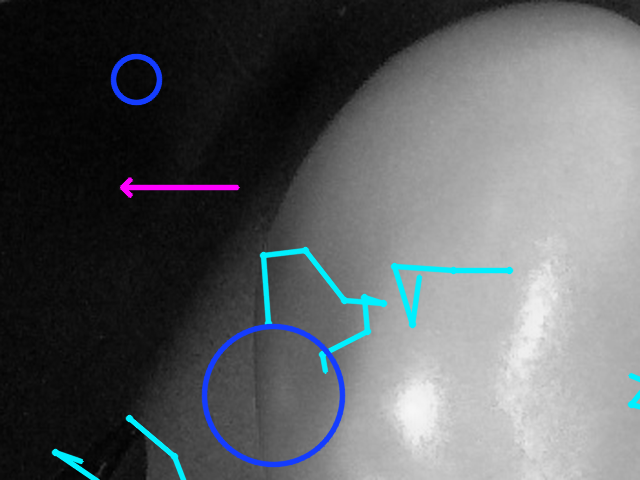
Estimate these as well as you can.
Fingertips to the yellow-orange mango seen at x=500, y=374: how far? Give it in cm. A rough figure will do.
3 centimeters
